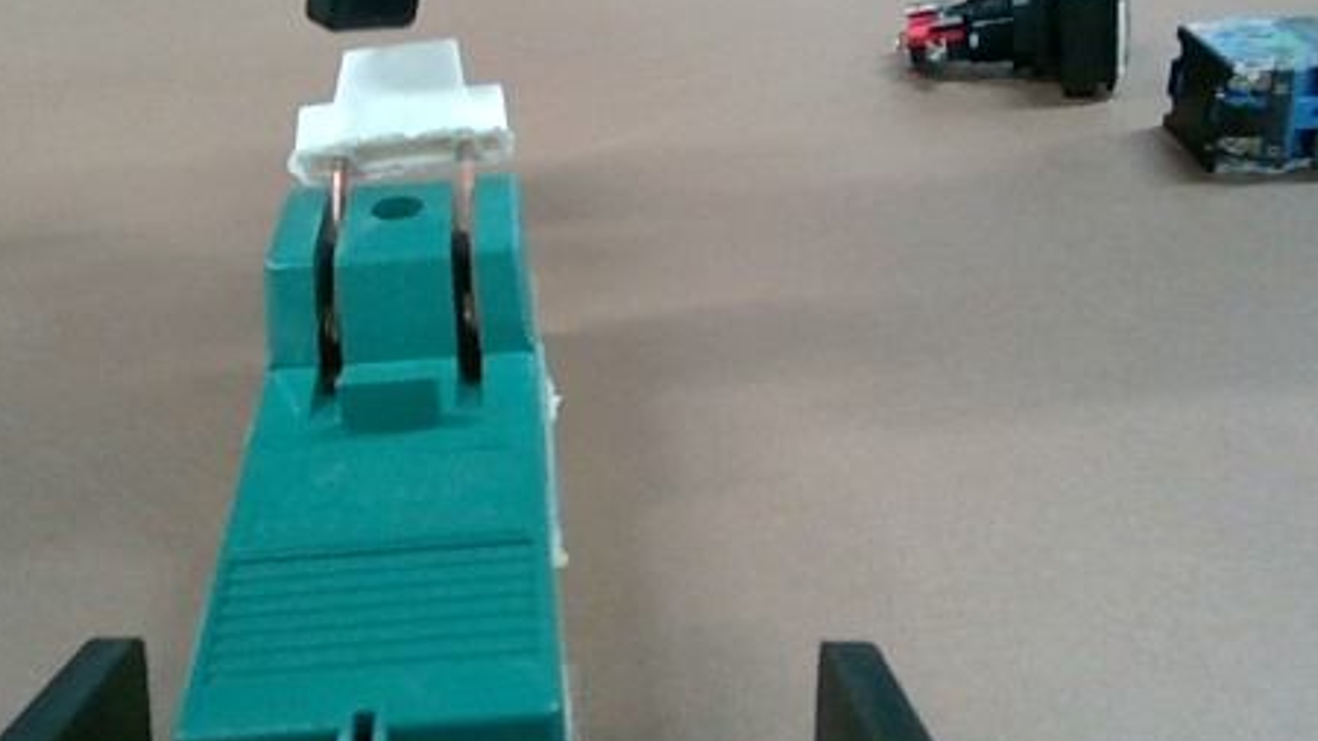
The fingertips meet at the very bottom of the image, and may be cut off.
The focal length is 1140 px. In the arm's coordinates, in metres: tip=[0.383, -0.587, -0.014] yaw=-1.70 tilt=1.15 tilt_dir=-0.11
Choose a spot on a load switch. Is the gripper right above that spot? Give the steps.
Load switch: pixel (385, 534)
Where the gripper would land: (482, 708)
Error right in the picture ≈ -0.010 m
Error up in the picture ≈ -0.002 m
Picture right, in the arm's axes = (cos(yaw), sin(yaw)) = (cos(-1.70), sin(-1.70)) = (-0.129, -0.992)
Picture up, in the arm's axes = (-sin(yaw), cos(yaw)) = (0.992, -0.129)
Move = error right · picture right + error up · picture up = -0.010 · (-0.129, -0.992) + (-0.002) · (0.992, -0.129) = (-0.001, 0.010) m
Target = tip + move = (0.383, -0.587) + (-0.001, 0.010) = (0.382, -0.577) m
Distance to move = √((-0.001)² + 0.010²) = 0.010 m
Lined up (within 0.02 m)? 0.010 < 0.02, so yes
